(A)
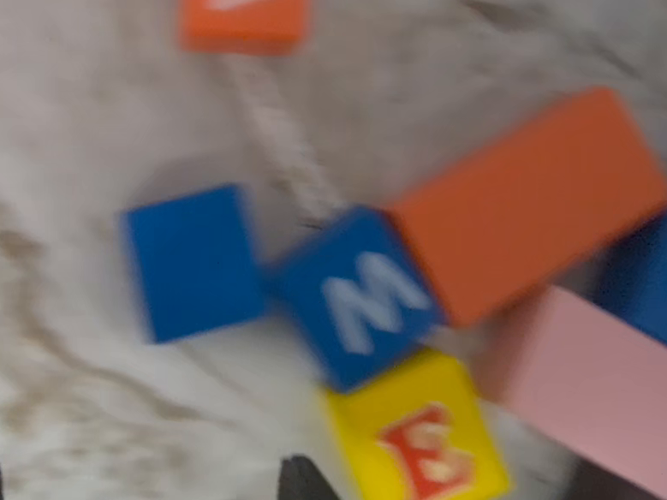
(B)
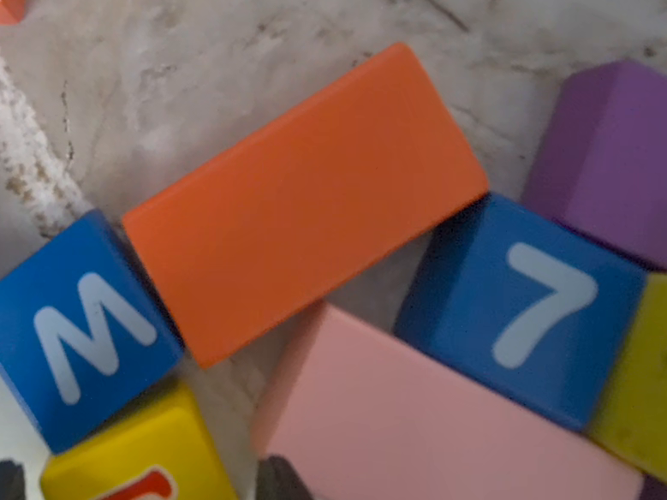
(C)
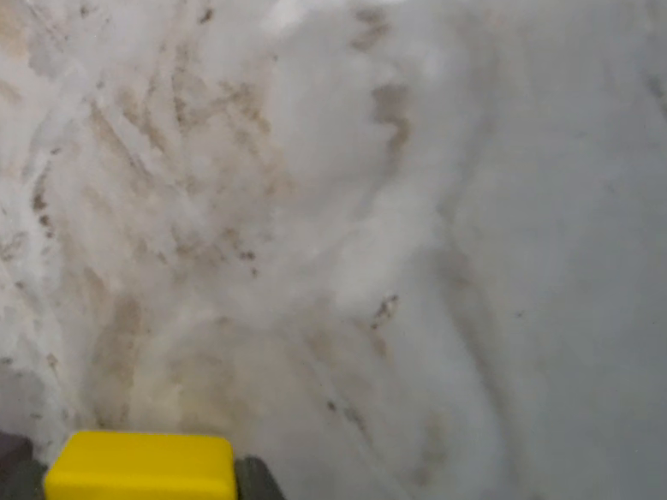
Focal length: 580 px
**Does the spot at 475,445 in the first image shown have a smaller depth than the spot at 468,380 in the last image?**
no

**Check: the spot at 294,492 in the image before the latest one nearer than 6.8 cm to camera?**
no

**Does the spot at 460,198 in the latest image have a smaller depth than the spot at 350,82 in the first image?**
yes

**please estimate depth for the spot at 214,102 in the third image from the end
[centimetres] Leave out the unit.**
14.5

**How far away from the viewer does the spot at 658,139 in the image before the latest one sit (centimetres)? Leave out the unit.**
12.2

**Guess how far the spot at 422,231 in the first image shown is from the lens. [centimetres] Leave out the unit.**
14.8

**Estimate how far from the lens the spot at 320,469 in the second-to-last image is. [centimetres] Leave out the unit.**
11.1

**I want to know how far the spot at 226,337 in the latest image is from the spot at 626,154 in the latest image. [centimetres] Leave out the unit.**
6.7

